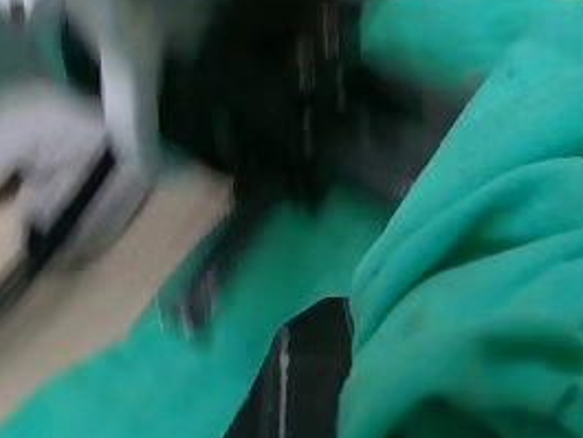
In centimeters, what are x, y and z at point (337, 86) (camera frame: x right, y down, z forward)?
(1.1, -3.0, 19.8)

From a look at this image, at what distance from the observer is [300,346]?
71mm

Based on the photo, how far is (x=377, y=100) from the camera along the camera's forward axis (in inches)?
7.94

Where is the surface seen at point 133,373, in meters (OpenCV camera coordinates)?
(-0.050, 0.049, 0.273)

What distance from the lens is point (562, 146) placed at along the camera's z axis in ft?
0.235

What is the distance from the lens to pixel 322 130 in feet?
0.652

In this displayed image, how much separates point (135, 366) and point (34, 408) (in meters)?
0.050

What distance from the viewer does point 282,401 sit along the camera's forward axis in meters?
0.068

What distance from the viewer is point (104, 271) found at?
0.361m

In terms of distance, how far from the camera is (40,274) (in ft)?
1.253

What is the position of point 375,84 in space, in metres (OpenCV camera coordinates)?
(0.020, -0.032, 0.201)

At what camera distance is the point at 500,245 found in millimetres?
66

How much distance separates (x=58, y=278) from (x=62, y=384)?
0.306 feet

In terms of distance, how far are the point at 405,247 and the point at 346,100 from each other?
133mm

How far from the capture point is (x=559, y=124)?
7.3 cm
